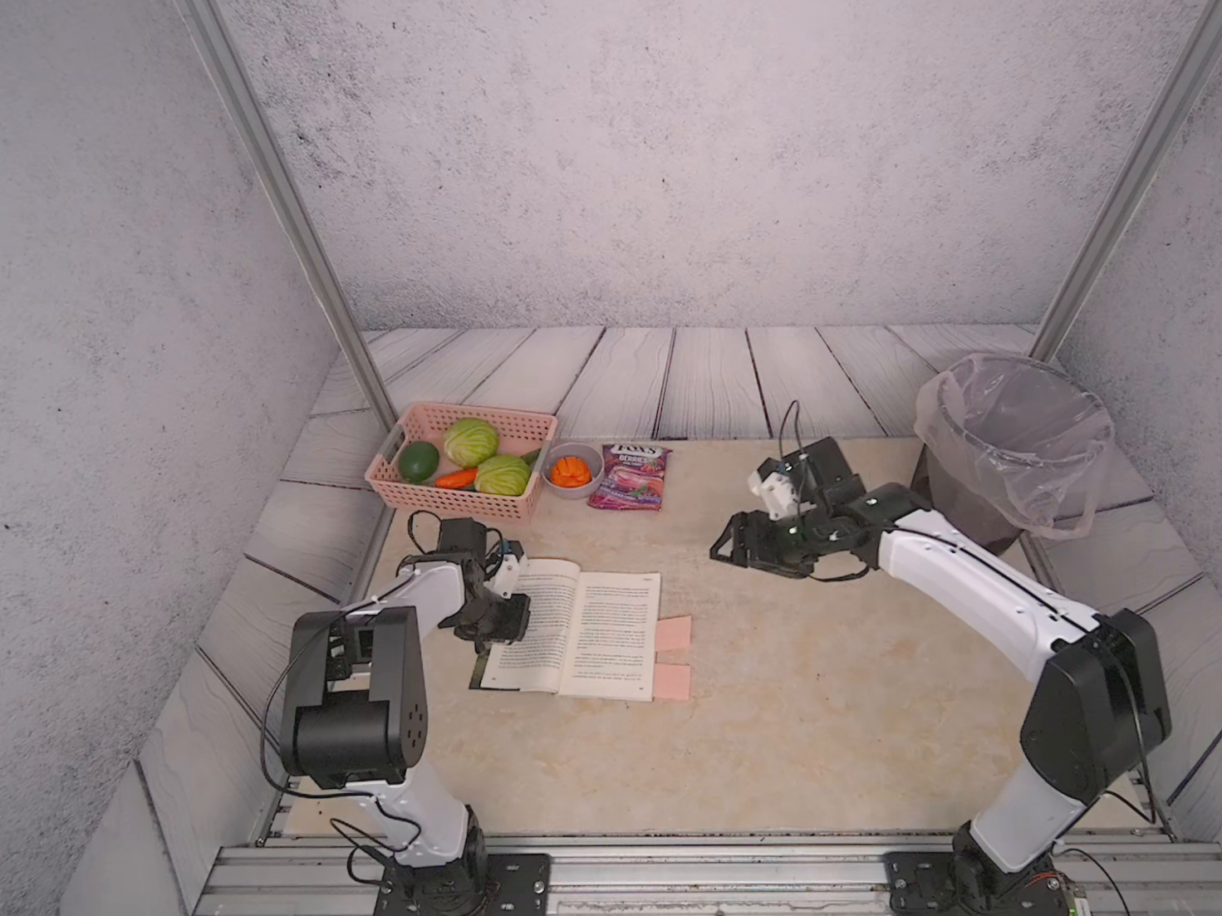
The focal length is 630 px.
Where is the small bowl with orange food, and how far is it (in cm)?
(570, 469), 110.2 cm
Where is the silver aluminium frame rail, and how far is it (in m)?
(605, 885), 0.759 m
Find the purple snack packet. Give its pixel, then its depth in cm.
(630, 477), 114.8 cm
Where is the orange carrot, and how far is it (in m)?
(461, 478), 1.131 m
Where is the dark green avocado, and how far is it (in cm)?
(418, 459), 115.8 cm
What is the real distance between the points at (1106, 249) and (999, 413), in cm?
27.6
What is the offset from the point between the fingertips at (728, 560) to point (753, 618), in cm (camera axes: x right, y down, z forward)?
5.3, 10.8, 14.6
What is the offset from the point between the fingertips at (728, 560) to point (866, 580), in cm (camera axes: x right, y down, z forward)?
13.7, 0.4, -14.7
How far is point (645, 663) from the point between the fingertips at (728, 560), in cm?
21.2
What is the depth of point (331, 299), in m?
1.002
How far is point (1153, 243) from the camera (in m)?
0.868
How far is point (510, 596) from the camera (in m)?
0.879
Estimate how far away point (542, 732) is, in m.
0.874
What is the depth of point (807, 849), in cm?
78.1
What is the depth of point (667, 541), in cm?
108.5
